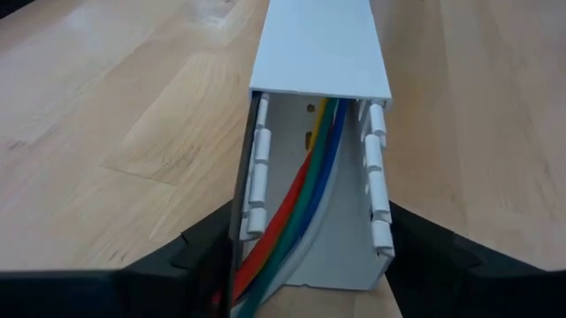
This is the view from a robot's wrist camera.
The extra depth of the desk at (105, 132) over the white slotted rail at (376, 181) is 75 mm.
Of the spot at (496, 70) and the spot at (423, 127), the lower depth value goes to the spot at (423, 127).
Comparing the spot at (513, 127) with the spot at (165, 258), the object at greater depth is the spot at (513, 127).
